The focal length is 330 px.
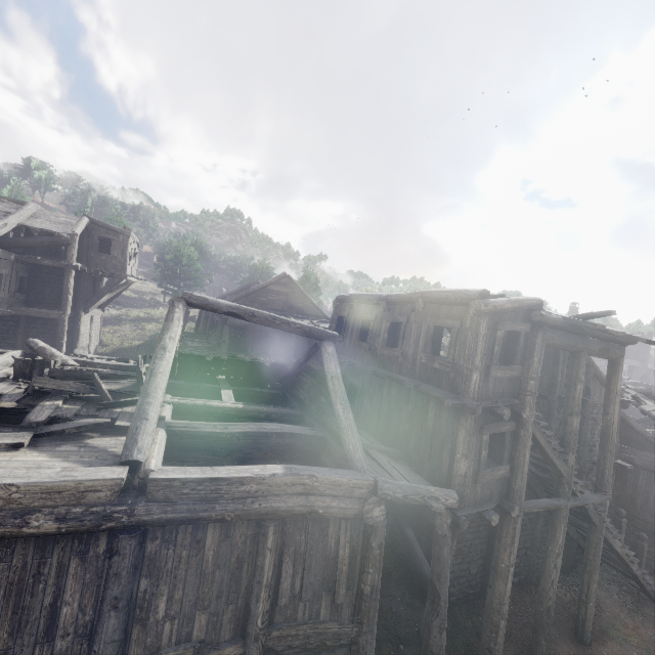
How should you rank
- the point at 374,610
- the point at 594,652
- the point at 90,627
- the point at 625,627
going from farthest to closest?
the point at 625,627 → the point at 594,652 → the point at 374,610 → the point at 90,627

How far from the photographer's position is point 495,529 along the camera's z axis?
12.1m

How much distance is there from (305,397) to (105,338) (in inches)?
911

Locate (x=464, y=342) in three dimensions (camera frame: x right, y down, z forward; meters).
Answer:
(3.72, 0.40, 8.91)

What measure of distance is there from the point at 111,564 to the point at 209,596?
1.78 metres

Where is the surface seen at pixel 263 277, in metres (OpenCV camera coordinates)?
(-9.94, -7.71, 50.88)

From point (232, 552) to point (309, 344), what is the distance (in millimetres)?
20484

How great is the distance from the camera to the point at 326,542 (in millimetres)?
6648

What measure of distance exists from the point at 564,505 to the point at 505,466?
9.91 feet

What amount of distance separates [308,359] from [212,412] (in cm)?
378

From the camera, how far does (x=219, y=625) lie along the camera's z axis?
592 centimetres

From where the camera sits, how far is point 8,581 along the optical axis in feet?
15.6

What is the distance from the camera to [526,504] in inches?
374

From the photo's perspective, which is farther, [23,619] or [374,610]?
[374,610]

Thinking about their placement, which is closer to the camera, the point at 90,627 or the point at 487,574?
the point at 90,627

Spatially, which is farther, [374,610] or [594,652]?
[594,652]

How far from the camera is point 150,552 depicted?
5.45 m

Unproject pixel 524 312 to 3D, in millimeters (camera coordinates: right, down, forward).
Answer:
(5588, -421, 9289)

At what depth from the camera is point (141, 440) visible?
5988 millimetres

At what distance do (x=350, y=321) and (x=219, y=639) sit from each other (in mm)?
11256

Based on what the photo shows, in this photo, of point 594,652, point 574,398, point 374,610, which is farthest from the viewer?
point 594,652

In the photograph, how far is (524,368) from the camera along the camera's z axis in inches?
371

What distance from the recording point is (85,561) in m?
5.10
